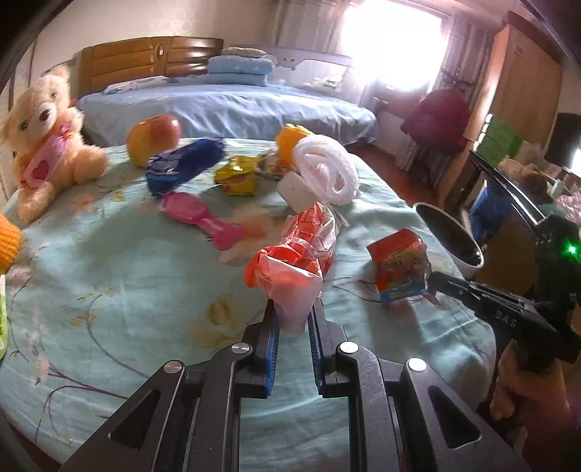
Along the optical axis, the point at 431,252 is offset behind the point at 194,384 by 223mm.
The segment joining the point at 416,242 and the point at 185,349 has a length of 232mm.
The distance from the camera to the point at 251,216 is 256mm.
The photo places the point at 185,349 at a depth of 136mm.
With the point at 416,242 set to zero depth, the point at 222,129 sits at 265mm.
